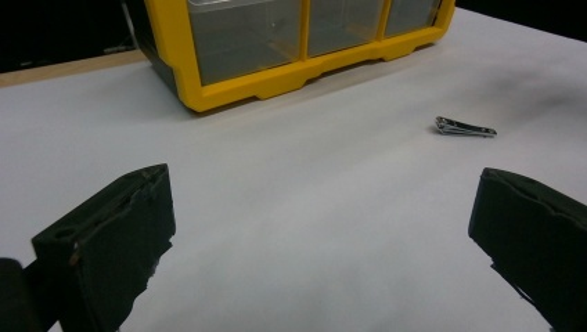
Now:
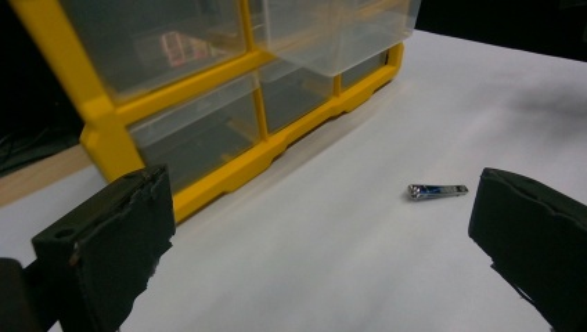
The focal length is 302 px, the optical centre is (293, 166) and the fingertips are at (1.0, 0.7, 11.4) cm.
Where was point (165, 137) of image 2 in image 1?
[214, 18]
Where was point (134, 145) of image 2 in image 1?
[188, 11]
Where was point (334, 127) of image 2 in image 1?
[370, 70]
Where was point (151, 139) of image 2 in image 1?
[204, 8]
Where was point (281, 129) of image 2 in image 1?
[320, 55]
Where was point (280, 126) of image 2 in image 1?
[320, 52]
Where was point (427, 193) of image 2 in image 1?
[454, 126]
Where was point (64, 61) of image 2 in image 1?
out of view
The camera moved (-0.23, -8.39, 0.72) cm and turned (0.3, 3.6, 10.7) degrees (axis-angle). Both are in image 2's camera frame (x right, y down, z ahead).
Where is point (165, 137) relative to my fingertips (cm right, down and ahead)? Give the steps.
In image 1: (214, 18)
Lens distortion: small
Without the rotation = (214, 18) rotated by (-0.3, -3.6, -10.7) degrees = (167, 36)
Shift in y = 36 - 137 = -101 px
Pixels from centre = 36 - 166 = -130 px
Depth = (focal length · move down - pixels from centre · move ahead) / shift = (302 · (-8.39) - (-130) · 0.72) / (-101) = (-2533.78 - (-93.6)) / (-101) = -2440.18 / (-101) = 24.2 cm
Right of the camera = (x - centre x) · depth / focal length = (165 - 293) · 24.2 / 302 = -10.3 cm
Down from the camera = (y - centre y) · depth / focal length = (137 - 166) · 24.2 / 302 = -2.3 cm
From the fingertips = (right, down, depth) - fingertips = (-10.3, -2.3, 24.2) - (1.0, 0.7, 11.4) = (-11.3, -3.0, 12.8) cm
Between the fingers? no
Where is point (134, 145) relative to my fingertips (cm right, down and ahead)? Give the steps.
In image 1: (188, 11)
Lens distortion: small
Without the rotation = (188, 11) rotated by (-0.3, -3.6, -10.7) degrees = (139, 33)
Shift in y = 33 - 145 = -112 px
Pixels from centre = 33 - 166 = -133 px
Depth = (focal length · move down - pixels from centre · move ahead) / shift = (302 · (-8.39) - (-133) · 0.72) / (-112) = (-2533.78 - (-95.76)) / (-112) = -2438.02 / (-112) = 21.8 cm
Right of the camera = (x - centre x) · depth / focal length = (134 - 293) · 21.8 / 302 = -11.5 cm
Down from the camera = (y - centre y) · depth / focal length = (145 - 166) · 21.8 / 302 = -1.5 cm
From the fingertips = (right, down, depth) - fingertips = (-11.5, -1.5, 21.8) - (1.0, 0.7, 11.4) = (-12.5, -2.2, 10.4) cm
Between the fingers? no
